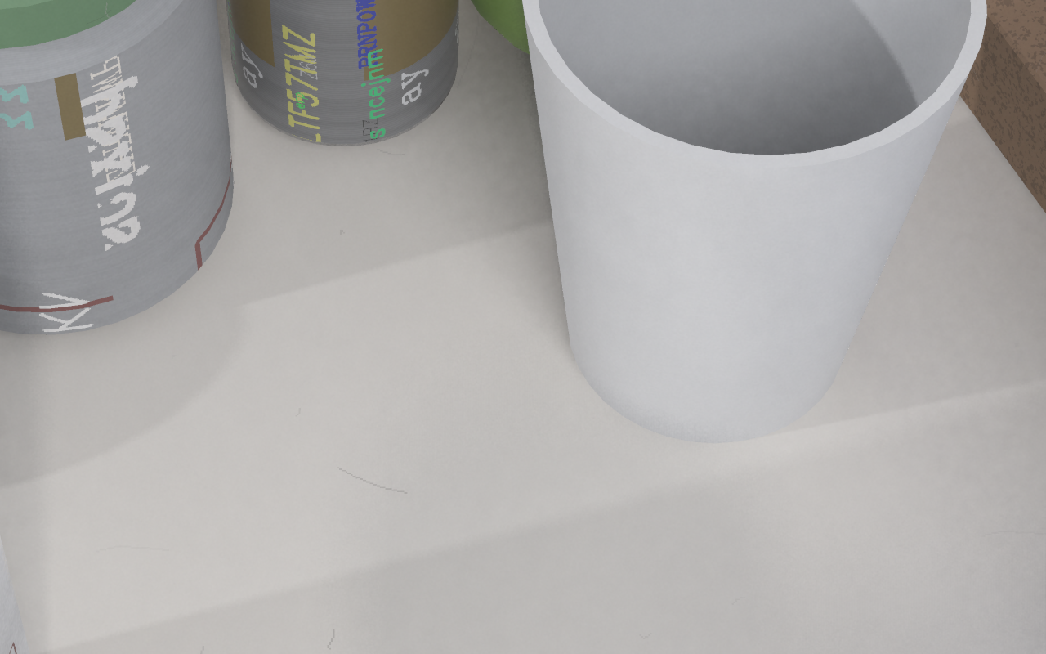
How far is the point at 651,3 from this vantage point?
570mm

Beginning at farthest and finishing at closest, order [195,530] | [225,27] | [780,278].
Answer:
[225,27] → [195,530] → [780,278]

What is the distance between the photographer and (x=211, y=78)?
574 mm

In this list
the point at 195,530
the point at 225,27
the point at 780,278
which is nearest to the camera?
the point at 780,278

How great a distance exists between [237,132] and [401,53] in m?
0.05

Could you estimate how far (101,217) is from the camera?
1.863ft

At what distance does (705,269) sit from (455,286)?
0.10 m

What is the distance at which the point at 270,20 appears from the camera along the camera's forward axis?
602 mm

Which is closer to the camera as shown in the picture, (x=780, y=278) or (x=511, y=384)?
(x=780, y=278)

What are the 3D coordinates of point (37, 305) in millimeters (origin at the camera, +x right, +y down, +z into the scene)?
(-104, -5, 587)

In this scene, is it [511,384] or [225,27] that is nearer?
[511,384]

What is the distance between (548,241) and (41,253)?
4.61 inches

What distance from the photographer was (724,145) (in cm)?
60.5

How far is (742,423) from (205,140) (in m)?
0.13

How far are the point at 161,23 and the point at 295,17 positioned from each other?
2.48 inches

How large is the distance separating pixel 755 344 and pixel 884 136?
0.07 metres

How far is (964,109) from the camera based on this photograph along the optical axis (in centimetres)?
64.7

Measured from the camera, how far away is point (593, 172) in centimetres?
51.8

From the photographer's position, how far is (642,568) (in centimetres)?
57.3

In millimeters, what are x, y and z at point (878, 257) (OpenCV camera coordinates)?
(71, -14, 546)

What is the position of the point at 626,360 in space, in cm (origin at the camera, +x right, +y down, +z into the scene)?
(2.2, 0.7, 57.2)

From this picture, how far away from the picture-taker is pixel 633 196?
0.51 metres
